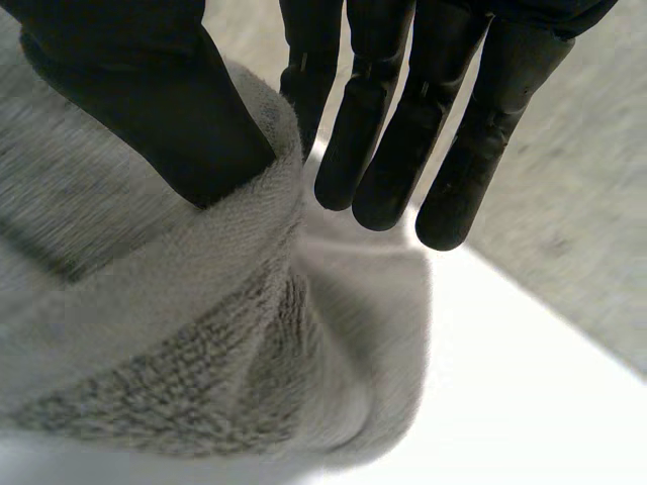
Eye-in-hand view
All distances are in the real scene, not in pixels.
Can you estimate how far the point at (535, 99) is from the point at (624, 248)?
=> 21.6cm.
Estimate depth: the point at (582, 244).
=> 50.4cm.
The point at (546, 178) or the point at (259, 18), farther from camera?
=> The point at (259, 18).
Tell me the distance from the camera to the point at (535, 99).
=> 51.4cm.
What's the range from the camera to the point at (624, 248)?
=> 48.3cm.
